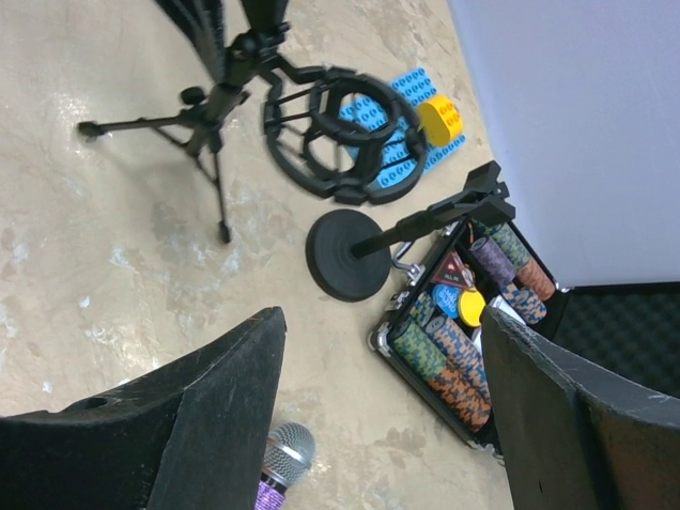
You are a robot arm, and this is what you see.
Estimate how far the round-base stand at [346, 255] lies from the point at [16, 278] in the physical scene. Just about 30.1 centimetres.
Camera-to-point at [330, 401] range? 50.0 centimetres from the camera.
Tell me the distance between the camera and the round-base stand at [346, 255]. Its depth is about 53.4 centimetres.
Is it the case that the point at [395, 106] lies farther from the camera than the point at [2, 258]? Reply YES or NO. NO
